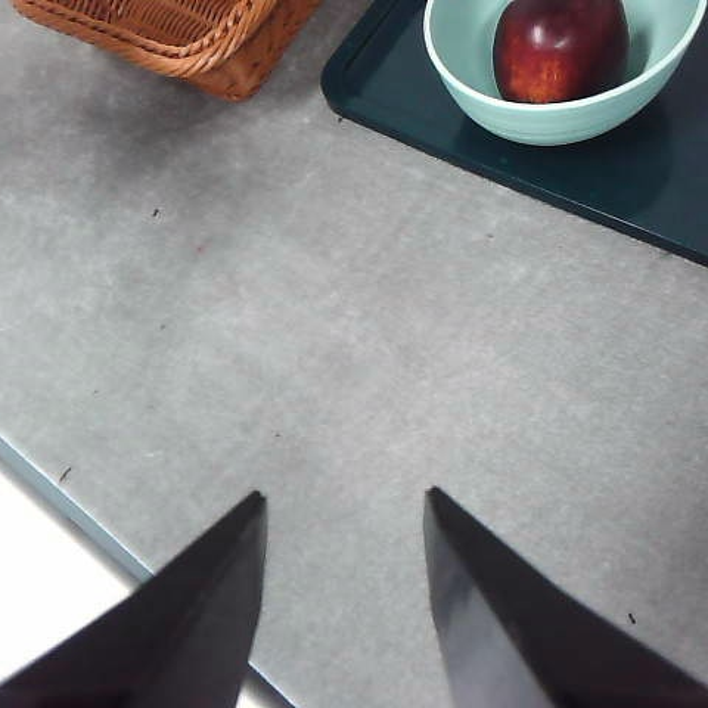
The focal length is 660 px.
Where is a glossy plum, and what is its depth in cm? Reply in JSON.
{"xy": [559, 49], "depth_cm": 29.2}
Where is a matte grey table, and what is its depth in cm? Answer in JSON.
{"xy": [303, 370], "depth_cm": 33.0}
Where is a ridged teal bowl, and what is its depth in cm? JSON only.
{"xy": [552, 121], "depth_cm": 28.3}
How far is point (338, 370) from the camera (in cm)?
32.5
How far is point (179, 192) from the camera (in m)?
0.40
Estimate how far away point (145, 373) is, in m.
0.36
